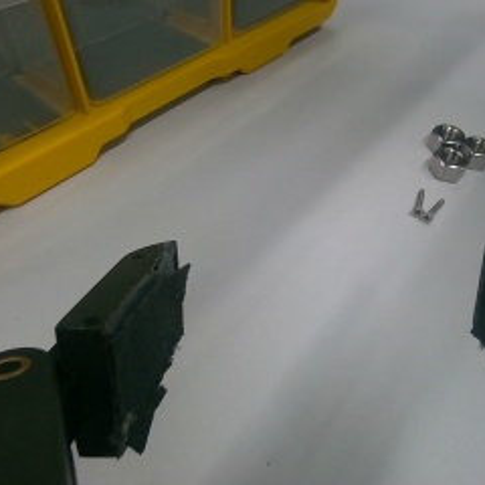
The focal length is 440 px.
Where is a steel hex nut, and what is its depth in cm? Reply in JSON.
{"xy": [447, 166], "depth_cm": 27.2}
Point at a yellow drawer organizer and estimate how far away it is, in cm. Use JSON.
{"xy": [9, 83], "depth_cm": 21.2}
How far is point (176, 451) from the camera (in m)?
0.164
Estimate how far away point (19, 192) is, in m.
0.232
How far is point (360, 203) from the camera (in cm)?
25.9
